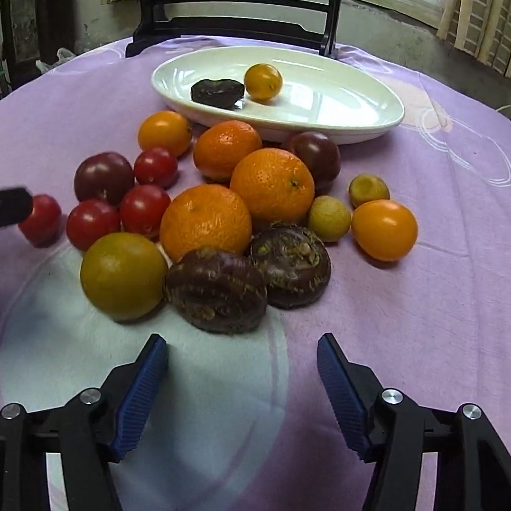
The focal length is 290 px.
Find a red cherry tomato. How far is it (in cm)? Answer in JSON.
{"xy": [93, 220], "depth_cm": 13.5}
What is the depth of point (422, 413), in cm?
6.3
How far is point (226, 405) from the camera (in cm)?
11.1
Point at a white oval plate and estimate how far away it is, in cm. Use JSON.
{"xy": [327, 96], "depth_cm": 28.0}
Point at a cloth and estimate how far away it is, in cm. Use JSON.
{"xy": [491, 314], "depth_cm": 13.6}
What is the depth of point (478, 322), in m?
0.133
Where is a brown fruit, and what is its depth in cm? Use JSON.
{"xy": [217, 289], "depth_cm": 10.4}
